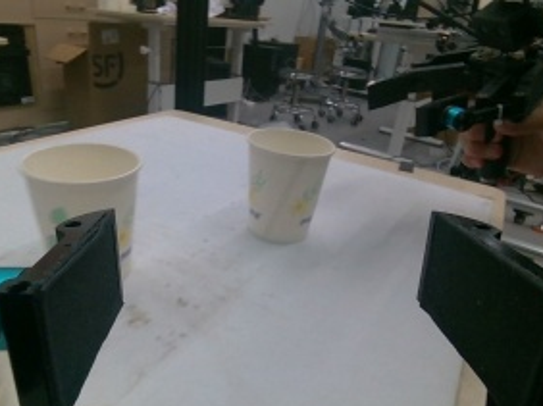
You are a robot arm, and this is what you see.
Measuring x from the photo's centre, increasing to the right, is the cardboard box at <106, 64>'s horizontal error negative or positive? negative
To bring the cardboard box at <106, 64> to the middle of the view, should the viewport pan right or left? left
